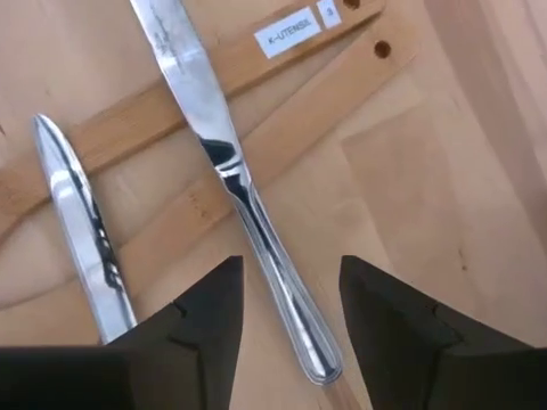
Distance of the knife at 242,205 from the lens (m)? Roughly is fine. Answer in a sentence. In this image, the depth of the knife at 242,205 is roughly 0.16 m.
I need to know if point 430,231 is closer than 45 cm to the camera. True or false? true
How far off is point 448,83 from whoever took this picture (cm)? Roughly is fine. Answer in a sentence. Relative to the camera, point 448,83 sits at a depth of 18 cm.
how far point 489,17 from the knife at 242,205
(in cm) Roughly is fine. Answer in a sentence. In the real scene, point 489,17 and the knife at 242,205 are separated by 15 cm, point to point.
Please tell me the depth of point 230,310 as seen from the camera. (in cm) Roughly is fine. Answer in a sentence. From the viewpoint of this photo, point 230,310 is 8 cm away.
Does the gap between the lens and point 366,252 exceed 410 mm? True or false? false
